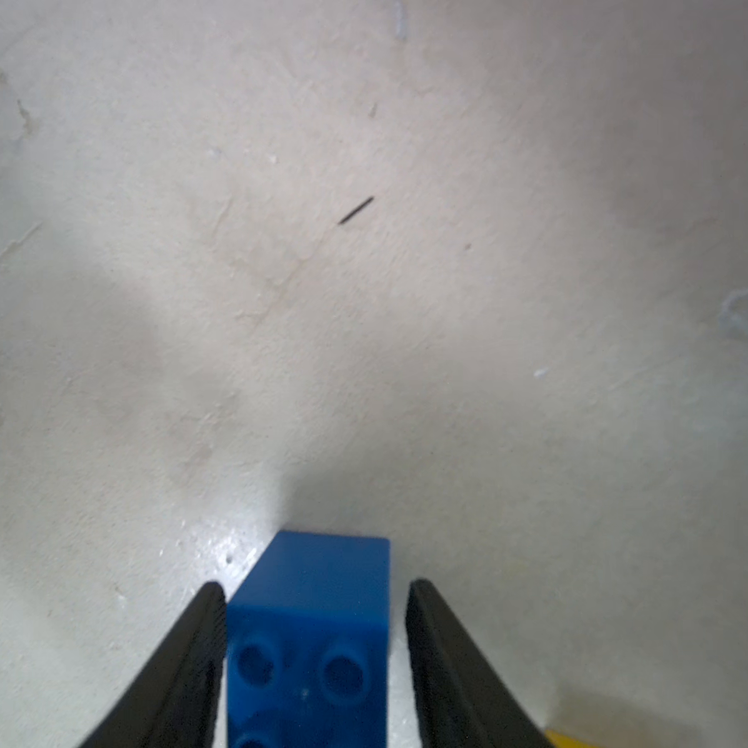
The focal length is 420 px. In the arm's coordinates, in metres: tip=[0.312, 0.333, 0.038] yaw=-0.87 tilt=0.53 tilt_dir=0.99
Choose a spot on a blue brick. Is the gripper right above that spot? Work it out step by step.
Blue brick: pixel (309, 629)
Going straight down, the gripper lands at: (318, 612)
Error right in the picture ≈ 0.000 m
Error up in the picture ≈ 0.005 m, after correcting for the viewing angle (in raw pixels, the point is below the landing spot)
Picture right, in the arm's axes = (cos(yaw), sin(yaw)) = (cos(-0.87), sin(-0.87)) = (0.645, -0.764)
Picture up, in the arm's axes = (-sin(yaw), cos(yaw)) = (0.764, 0.645)
Move = error right × picture right + error up × picture up = 0.000 × (0.645, -0.764) + 0.005 × (0.764, 0.645) = (0.004, 0.003) m
New position = tip + move = (0.312, 0.333) + (0.004, 0.003) = (0.316, 0.336) m
Length of the move = √(0.004² + 0.003²) = 0.005 m
Lined up (within 0.02 m)? 0.005 < 0.02, so yes
